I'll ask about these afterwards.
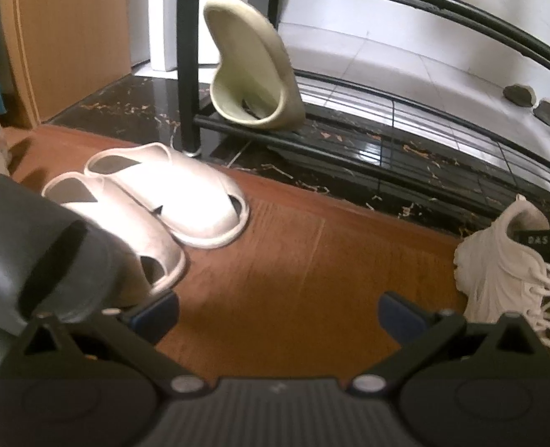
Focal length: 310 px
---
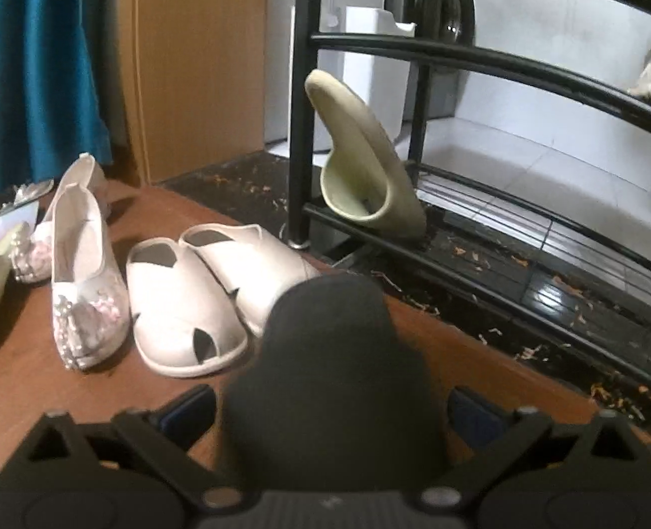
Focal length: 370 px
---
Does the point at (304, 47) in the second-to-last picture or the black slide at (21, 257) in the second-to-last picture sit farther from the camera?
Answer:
point at (304, 47) in the second-to-last picture
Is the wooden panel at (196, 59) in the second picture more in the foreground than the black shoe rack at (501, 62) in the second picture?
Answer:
Nope.
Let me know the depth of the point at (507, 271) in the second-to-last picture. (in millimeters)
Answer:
204
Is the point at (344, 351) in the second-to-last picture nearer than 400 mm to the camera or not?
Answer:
Yep.
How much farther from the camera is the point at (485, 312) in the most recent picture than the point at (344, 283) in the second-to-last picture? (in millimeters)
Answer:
94
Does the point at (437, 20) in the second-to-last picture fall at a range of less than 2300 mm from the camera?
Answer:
Yep.
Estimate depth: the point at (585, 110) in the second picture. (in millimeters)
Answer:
1185
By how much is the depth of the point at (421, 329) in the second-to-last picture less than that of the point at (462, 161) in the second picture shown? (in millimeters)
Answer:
807
